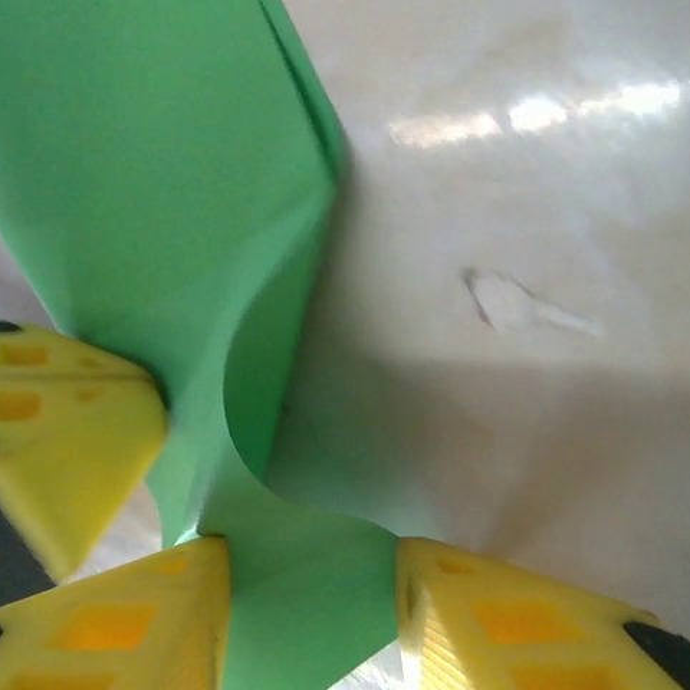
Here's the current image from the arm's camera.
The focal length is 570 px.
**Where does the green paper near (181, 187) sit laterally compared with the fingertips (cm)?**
Roughly 2.3 centimetres to the left for the green paper near (181, 187).

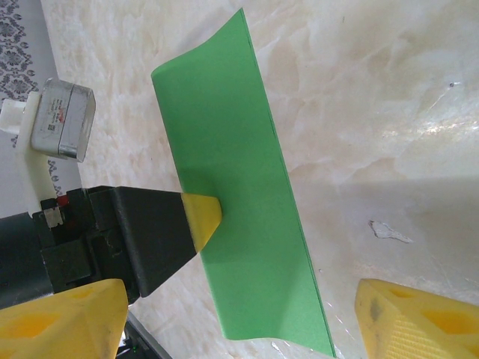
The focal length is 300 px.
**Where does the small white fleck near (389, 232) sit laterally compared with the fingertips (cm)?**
Roughly 6.1 centimetres to the right for the small white fleck near (389, 232).

